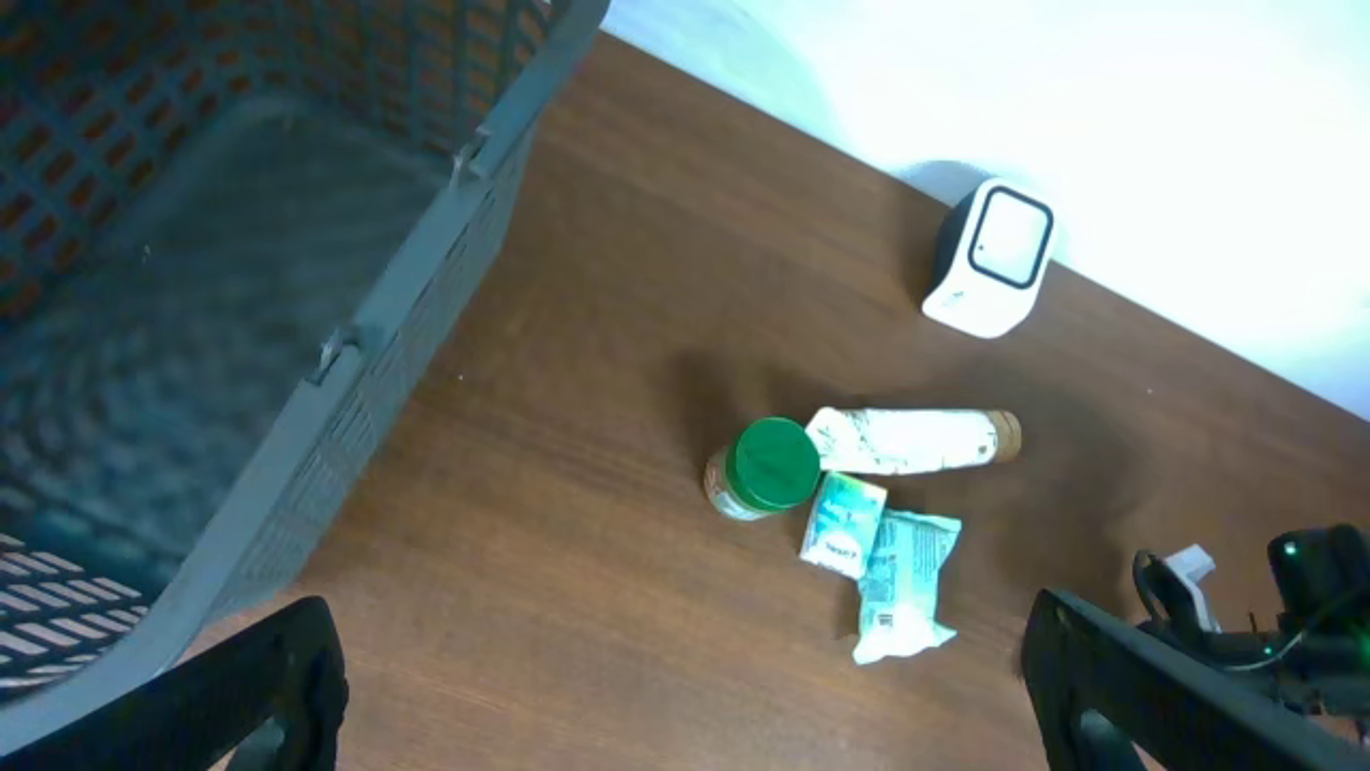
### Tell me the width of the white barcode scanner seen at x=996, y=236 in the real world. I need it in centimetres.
10.0 centimeters.

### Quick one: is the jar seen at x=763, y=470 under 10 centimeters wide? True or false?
True.

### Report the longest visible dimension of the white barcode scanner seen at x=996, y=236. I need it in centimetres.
14.2 centimeters.

